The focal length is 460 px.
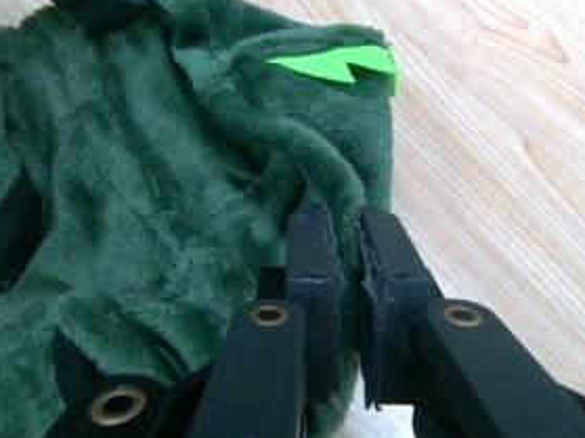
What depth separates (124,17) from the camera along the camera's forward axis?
0.425 ft

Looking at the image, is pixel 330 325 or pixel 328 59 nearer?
pixel 330 325

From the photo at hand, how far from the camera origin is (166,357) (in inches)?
4.49

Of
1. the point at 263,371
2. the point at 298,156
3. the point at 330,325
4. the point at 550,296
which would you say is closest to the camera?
the point at 263,371

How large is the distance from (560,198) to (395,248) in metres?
0.132

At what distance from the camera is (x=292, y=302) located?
7.7 centimetres

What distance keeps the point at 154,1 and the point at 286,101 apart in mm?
52

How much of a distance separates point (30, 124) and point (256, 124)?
0.075m

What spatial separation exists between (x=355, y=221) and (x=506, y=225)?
106mm

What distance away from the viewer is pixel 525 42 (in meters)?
0.211

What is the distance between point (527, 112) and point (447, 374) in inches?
6.72

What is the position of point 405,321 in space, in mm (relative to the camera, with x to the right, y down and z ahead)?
(19, 17, 77)

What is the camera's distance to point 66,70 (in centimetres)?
13.3

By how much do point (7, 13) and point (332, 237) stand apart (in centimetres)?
22.3

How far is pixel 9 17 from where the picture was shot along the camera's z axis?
22.2cm

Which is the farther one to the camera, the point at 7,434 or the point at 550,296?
the point at 550,296

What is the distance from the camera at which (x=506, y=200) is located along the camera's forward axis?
0.593ft

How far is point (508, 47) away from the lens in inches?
8.26

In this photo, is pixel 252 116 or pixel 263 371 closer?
pixel 263 371

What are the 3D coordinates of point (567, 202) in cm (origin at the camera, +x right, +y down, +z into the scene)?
(11.1, -0.7, 18.0)

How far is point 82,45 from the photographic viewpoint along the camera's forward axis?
0.135 m

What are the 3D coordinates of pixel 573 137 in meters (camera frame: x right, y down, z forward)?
(0.120, -0.035, 0.191)

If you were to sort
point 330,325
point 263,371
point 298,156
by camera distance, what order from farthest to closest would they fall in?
1. point 298,156
2. point 330,325
3. point 263,371
